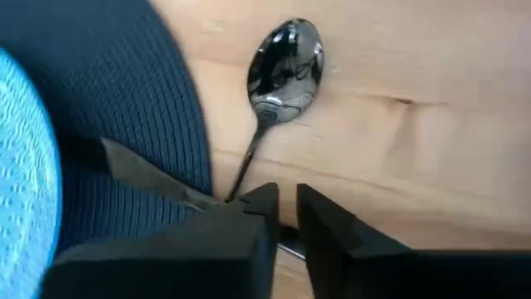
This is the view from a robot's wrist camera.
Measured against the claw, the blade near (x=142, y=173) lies left.
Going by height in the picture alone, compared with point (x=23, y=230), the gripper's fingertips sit higher.
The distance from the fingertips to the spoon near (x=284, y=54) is 8 centimetres.
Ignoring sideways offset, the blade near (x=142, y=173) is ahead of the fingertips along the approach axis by 5 centimetres.
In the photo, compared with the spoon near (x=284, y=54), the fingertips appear lower.
